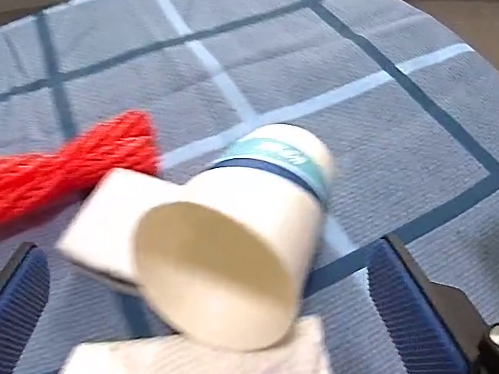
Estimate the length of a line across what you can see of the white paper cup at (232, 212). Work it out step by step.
True size ~ 9.1 cm
Opposite edges: (197, 340), (256, 130)
Size in the image = sqrt((256 - 197)**2 + (340 - 130)**2) = 218 px
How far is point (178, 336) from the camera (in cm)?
18.9
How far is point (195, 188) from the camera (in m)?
0.165
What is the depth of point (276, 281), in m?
0.155
